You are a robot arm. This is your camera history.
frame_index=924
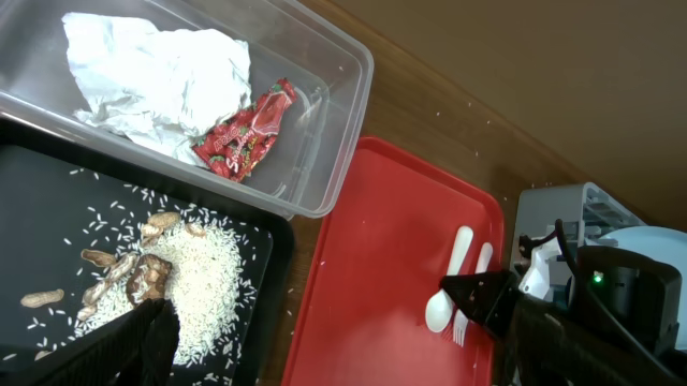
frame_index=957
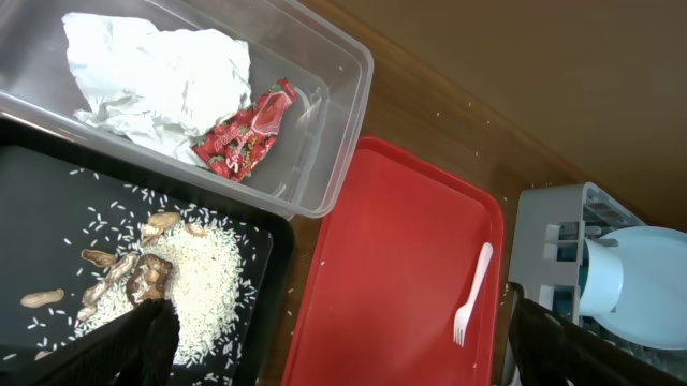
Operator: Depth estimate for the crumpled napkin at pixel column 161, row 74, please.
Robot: Roughly 32.2cm from the viewpoint.
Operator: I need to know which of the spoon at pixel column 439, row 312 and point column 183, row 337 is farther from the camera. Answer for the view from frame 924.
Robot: Probably the spoon at pixel column 439, row 312.
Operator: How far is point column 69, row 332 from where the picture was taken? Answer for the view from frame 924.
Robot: Looks like 28.2cm.
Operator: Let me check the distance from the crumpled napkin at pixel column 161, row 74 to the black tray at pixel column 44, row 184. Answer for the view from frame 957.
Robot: 13.5cm
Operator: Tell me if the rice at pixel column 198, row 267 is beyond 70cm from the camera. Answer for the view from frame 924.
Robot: no
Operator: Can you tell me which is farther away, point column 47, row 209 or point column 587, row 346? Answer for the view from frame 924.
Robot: I think point column 47, row 209.
